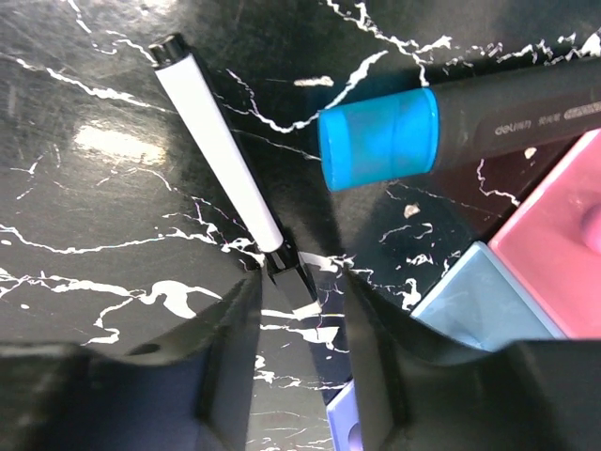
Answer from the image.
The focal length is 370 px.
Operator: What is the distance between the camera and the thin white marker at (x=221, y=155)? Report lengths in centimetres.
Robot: 10.9 cm from the camera.
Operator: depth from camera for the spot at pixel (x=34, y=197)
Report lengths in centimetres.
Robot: 11.2 cm.
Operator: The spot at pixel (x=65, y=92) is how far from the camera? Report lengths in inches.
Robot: 3.8 in.
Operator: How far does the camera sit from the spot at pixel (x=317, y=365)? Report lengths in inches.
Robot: Close to 8.0 in.
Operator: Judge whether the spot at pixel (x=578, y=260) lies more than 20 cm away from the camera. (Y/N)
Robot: N
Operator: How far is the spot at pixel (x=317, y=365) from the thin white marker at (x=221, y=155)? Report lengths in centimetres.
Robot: Roughly 13.9 cm.
